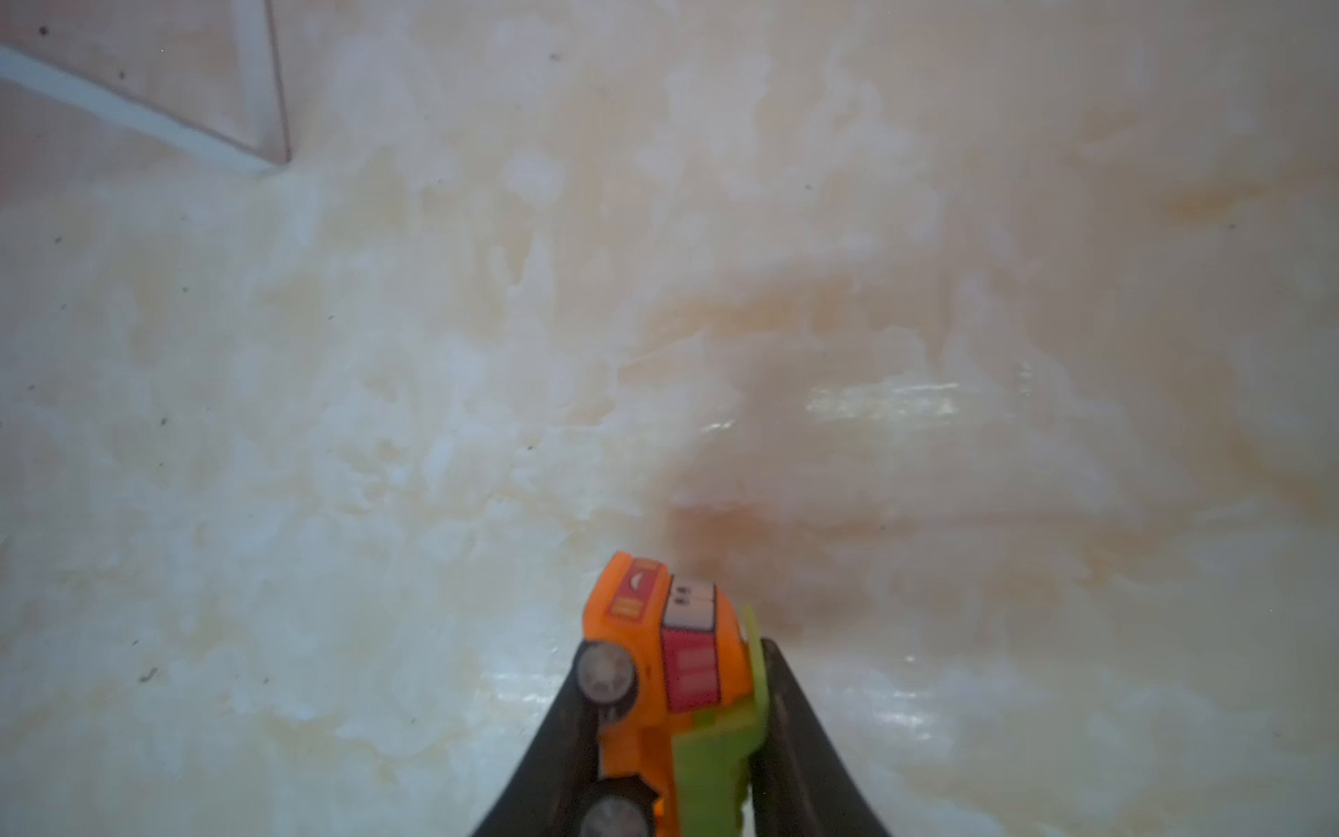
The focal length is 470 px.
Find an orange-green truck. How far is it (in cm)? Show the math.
Pixel: (667, 674)
Edge pixels: (583, 694), (766, 694)
Span in the image = 766 - 583 = 183 px
Actual span ~ 2.9 cm
Distance = focal length * actual span / span in the image = 470 * 2.9 / 183 = 7.4 cm
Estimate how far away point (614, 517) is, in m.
0.129
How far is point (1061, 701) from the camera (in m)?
0.108
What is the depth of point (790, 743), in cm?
7.1
